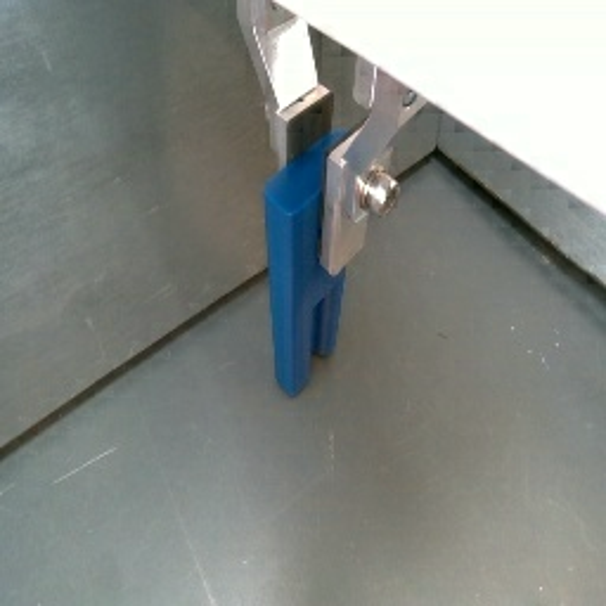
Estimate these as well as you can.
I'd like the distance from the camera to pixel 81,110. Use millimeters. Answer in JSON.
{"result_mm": 186}
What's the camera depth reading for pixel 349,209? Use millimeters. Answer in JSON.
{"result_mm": 123}
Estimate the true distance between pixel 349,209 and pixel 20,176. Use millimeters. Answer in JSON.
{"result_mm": 163}
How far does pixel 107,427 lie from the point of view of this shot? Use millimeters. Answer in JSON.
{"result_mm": 196}
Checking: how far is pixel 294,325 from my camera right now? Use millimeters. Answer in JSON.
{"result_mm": 165}
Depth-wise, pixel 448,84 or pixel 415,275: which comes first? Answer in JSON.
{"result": "pixel 448,84"}
